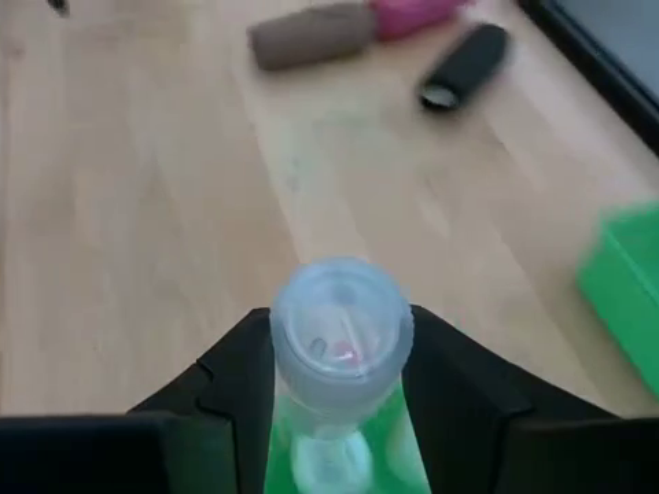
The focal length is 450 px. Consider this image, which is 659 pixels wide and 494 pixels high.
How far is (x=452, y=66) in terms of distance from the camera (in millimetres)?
356

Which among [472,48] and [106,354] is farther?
[472,48]

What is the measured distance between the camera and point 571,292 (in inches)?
11.69

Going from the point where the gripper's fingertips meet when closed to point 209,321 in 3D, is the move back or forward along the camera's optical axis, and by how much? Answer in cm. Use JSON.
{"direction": "forward", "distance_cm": 15.4}

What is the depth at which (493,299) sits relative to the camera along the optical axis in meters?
0.289

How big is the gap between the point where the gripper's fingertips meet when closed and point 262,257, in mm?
186

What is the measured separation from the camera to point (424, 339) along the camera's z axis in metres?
0.087

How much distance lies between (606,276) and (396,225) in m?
0.125

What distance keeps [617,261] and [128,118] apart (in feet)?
1.140

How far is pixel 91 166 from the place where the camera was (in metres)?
0.316

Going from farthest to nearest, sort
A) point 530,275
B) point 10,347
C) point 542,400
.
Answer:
1. point 530,275
2. point 10,347
3. point 542,400

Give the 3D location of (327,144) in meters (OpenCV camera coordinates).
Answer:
(-0.003, -0.079, 0.346)

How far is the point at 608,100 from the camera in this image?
396 millimetres

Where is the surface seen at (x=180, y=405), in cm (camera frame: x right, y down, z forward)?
(-2.0, 2.2, 5.9)

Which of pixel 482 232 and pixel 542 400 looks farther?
pixel 482 232

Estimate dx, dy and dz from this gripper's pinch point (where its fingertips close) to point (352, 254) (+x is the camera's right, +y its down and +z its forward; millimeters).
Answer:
(13, -14, 187)

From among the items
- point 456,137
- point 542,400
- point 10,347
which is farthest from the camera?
point 456,137

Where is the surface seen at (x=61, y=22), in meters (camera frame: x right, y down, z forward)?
(-0.255, -0.213, 0.398)

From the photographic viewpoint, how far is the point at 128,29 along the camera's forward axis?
400 mm

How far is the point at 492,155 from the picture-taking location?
355mm

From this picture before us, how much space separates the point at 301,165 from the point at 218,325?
0.451 ft

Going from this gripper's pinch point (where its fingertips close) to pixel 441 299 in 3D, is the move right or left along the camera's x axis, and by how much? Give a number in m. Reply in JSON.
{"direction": "right", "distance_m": 0.069}

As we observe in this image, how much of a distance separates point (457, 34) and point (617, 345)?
0.306 m

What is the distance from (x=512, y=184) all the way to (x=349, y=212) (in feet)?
0.413

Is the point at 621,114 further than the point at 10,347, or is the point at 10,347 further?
the point at 621,114

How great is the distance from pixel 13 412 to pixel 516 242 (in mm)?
326

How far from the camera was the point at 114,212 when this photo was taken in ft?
0.976
